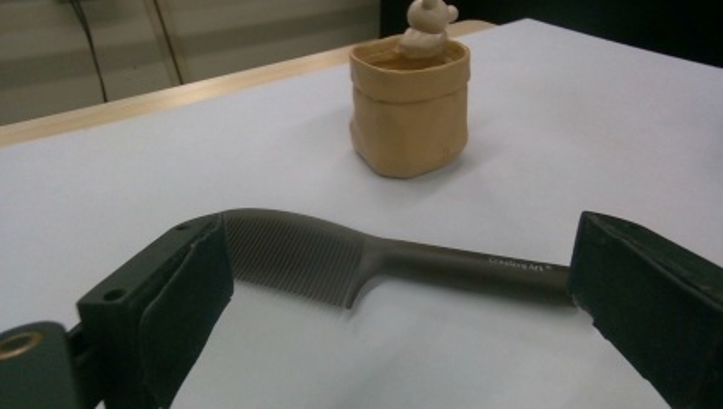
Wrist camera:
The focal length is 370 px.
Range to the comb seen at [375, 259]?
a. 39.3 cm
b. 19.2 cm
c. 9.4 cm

b.

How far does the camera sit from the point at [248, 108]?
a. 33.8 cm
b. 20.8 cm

a.

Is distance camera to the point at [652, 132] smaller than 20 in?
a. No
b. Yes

b.

